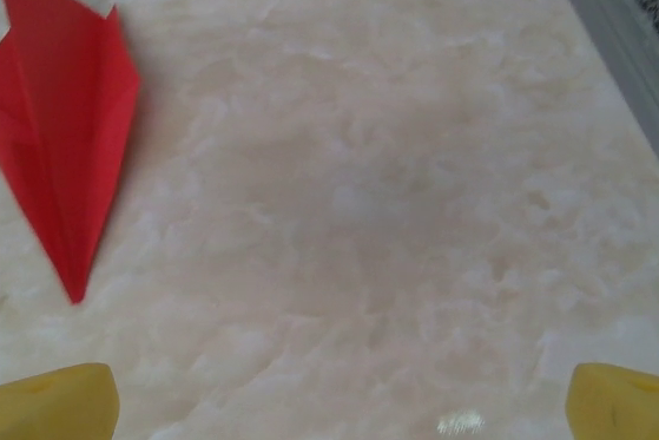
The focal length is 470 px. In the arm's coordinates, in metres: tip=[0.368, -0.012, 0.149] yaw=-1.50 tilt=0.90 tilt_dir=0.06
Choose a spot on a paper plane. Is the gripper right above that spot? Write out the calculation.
Paper plane: at (60, 125)
Going straight down, the gripper lands at: (338, 415)
Offset right in the picture ≈ -0.158 m
Offset up in the picture ≈ 0.150 m
Picture right, in the arm's axes = (cos(yaw), sin(yaw)) = (cos(-1.50), sin(-1.50)) = (0.071, -0.997)
Picture up, in the arm's axes = (-sin(yaw), cos(yaw)) = (0.997, 0.071)
Move = offset right * picture right + offset up * picture up = -0.158 * (0.071, -0.997) + 0.150 * (0.997, 0.071) = (0.138, 0.168) m
Goal = tip + move = (0.368, -0.012) + (0.138, 0.168) = (0.506, 0.156) m
Length of the move = sqrt(0.138^2 + 0.168^2) = 0.217 m
Lined up (within 0.02 m)? 0.217 >= 0.02, so no
